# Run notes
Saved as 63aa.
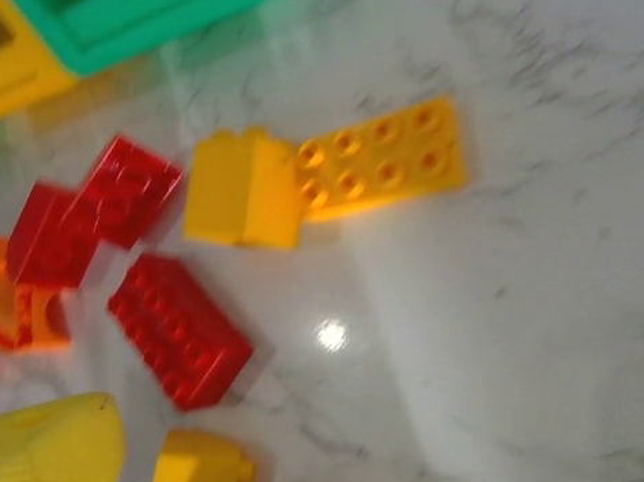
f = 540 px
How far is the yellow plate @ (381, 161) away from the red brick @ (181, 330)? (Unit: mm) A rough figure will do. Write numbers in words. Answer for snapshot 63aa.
one hundred one millimetres
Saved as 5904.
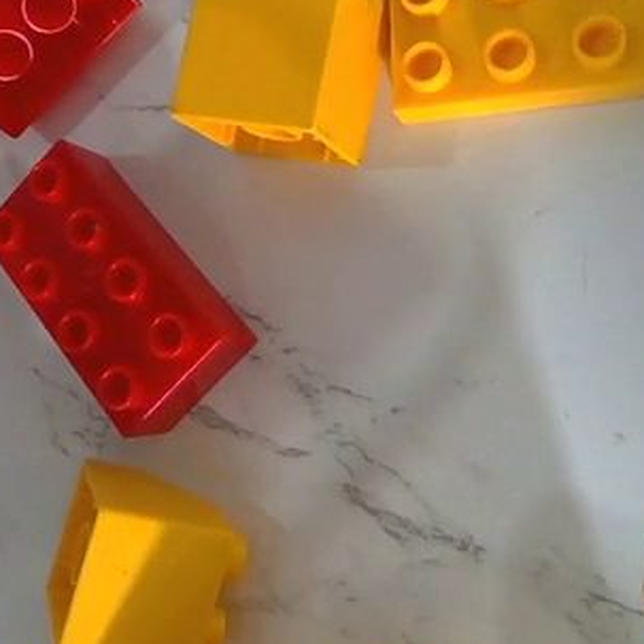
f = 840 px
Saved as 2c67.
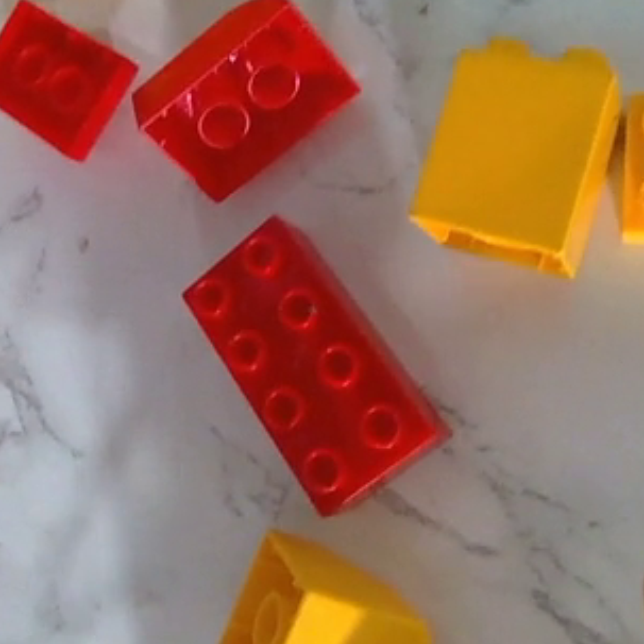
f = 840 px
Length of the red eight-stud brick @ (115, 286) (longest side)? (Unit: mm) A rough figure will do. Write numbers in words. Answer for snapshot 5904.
sixty-five millimetres
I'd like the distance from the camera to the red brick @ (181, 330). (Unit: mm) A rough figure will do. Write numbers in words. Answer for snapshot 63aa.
two hundred six millimetres
